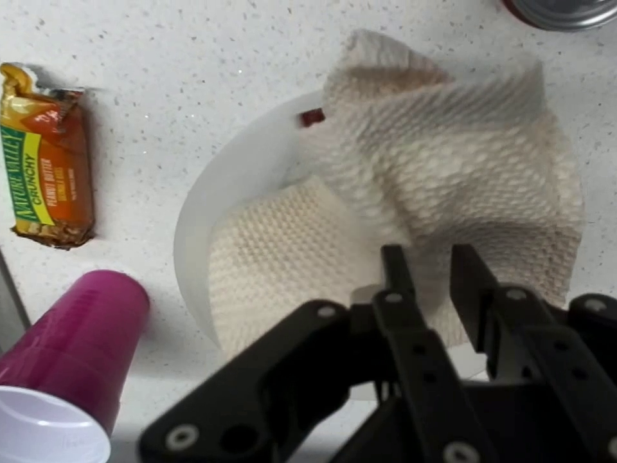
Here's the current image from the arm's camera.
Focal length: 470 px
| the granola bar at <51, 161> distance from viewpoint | 0.288 m |
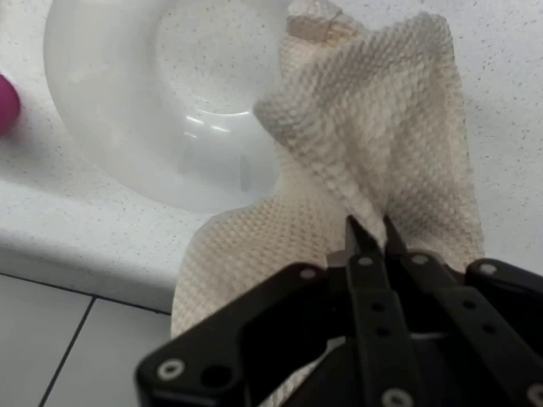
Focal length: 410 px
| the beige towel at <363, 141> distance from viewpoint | 0.156 m |
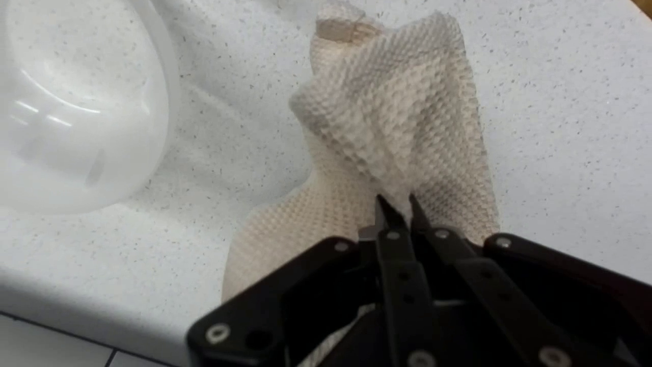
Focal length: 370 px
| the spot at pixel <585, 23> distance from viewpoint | 0.294 m |
